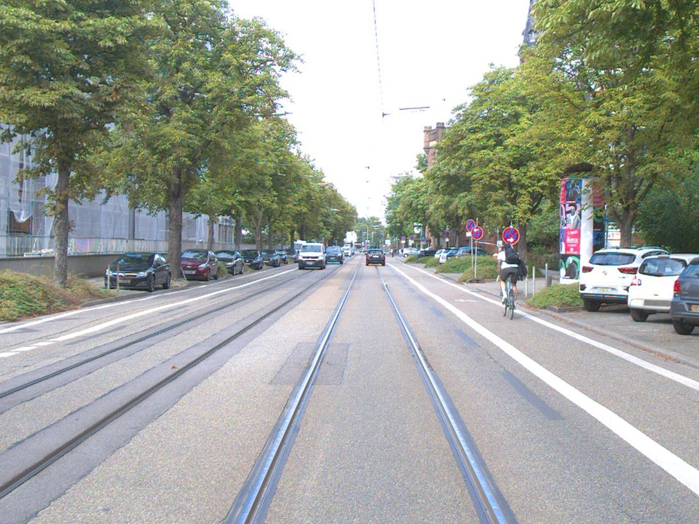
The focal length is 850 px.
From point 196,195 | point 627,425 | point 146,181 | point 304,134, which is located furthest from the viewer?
point 304,134

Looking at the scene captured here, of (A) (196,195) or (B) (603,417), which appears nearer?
(B) (603,417)

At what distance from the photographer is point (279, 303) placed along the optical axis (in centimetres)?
2368

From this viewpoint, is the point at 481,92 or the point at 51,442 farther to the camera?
the point at 481,92

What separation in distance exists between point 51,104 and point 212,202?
26510mm

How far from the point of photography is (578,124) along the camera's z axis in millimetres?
26308

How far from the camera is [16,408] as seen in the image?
813cm

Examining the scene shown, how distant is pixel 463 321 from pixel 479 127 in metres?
27.3

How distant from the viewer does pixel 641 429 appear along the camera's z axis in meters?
7.39

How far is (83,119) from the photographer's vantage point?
23.2m

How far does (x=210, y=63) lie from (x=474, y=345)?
24.2 m

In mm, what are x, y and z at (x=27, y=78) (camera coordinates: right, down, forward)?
(-8306, -4517, 22088)

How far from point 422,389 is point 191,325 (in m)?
8.41

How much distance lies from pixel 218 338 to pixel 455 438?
795 centimetres

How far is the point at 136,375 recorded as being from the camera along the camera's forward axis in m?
10.3

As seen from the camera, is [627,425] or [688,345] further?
[688,345]

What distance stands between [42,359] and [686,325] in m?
11.4

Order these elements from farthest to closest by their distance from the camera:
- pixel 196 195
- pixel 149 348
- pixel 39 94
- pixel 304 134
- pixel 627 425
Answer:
pixel 304 134
pixel 196 195
pixel 39 94
pixel 149 348
pixel 627 425

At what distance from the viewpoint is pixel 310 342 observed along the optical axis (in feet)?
45.0

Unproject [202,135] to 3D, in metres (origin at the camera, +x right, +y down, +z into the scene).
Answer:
(-6.02, -4.98, 34.94)

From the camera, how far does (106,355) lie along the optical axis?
40.0 feet

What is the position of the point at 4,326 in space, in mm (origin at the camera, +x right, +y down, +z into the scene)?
(-7121, 1274, 17768)

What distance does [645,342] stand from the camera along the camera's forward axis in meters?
14.3
